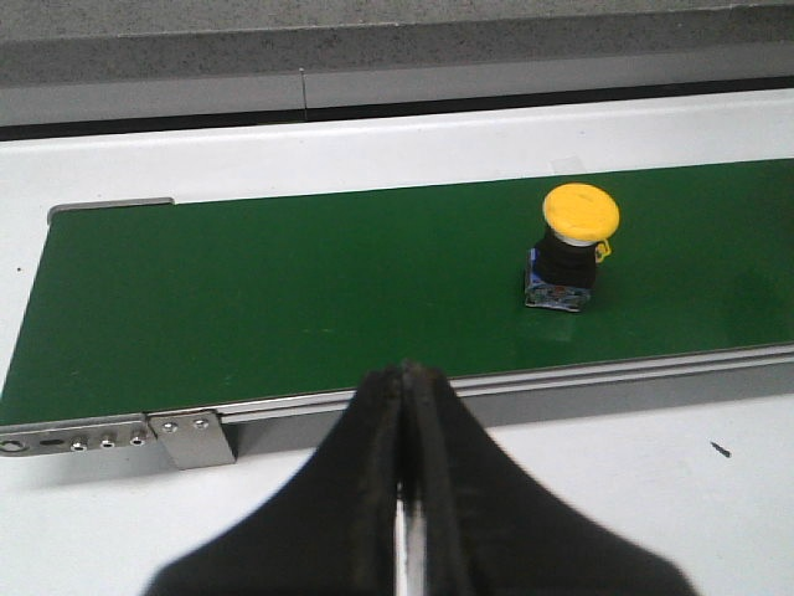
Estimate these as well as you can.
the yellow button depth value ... 12in
